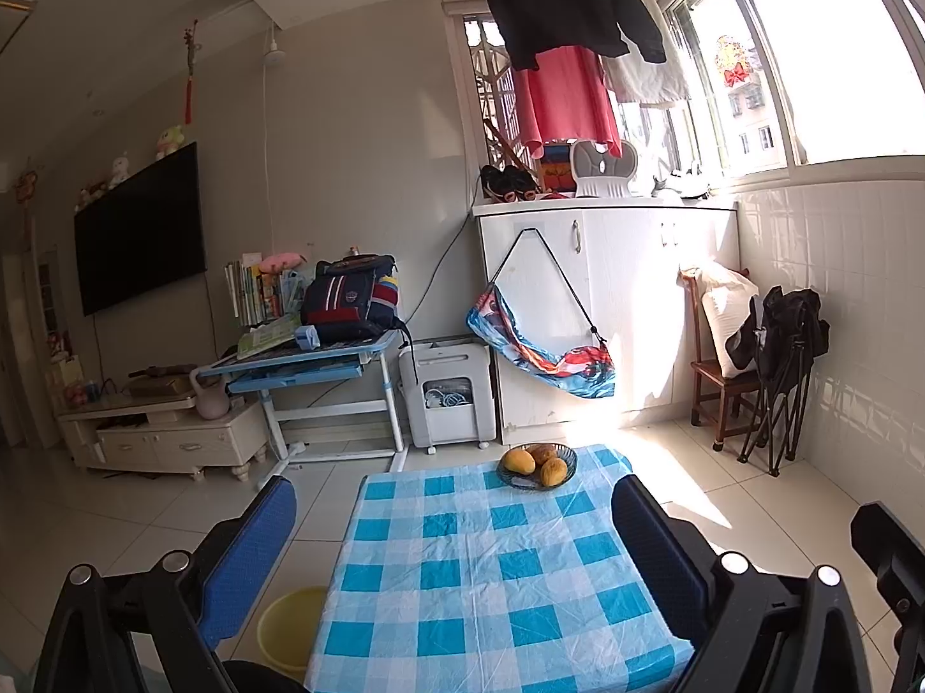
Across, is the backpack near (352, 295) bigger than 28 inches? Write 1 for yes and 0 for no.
0

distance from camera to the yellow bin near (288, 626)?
24.8 inches

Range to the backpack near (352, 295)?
51.5 inches

